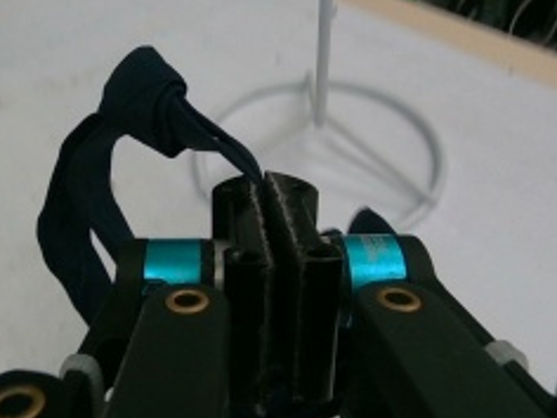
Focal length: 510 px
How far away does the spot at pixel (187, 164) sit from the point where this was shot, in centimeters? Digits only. 28.7
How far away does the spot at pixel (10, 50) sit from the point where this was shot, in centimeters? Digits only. 37.6
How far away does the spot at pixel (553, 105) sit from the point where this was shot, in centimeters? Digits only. 32.4
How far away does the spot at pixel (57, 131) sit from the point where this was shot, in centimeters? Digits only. 30.9
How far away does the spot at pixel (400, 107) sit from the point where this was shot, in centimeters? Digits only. 31.8
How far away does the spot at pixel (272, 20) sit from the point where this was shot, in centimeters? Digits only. 40.0
